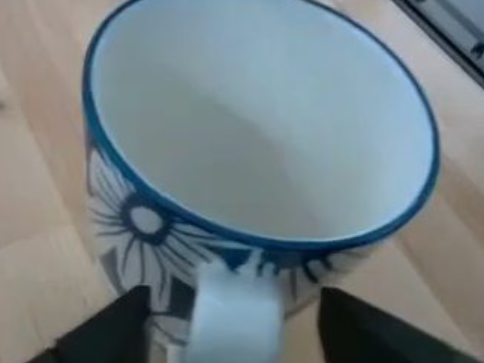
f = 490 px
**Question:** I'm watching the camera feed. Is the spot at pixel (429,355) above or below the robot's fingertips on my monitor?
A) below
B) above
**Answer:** A) below

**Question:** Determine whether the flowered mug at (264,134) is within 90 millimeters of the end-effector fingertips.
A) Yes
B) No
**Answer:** A) Yes

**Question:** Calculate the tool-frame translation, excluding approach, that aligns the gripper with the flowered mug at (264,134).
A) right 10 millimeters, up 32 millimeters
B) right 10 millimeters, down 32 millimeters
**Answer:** A) right 10 millimeters, up 32 millimeters

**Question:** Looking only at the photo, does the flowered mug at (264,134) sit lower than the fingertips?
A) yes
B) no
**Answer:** B) no

